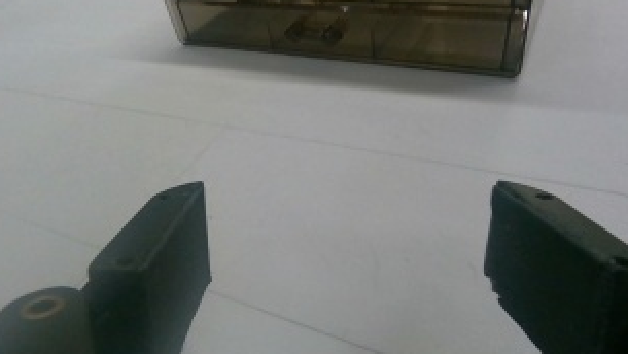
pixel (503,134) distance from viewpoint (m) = 0.209
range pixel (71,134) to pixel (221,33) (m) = 0.119
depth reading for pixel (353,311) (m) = 0.152
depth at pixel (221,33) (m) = 0.311
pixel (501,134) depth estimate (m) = 0.209
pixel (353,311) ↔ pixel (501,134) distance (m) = 0.114
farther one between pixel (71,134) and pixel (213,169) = pixel (71,134)
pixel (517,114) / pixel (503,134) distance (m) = 0.018
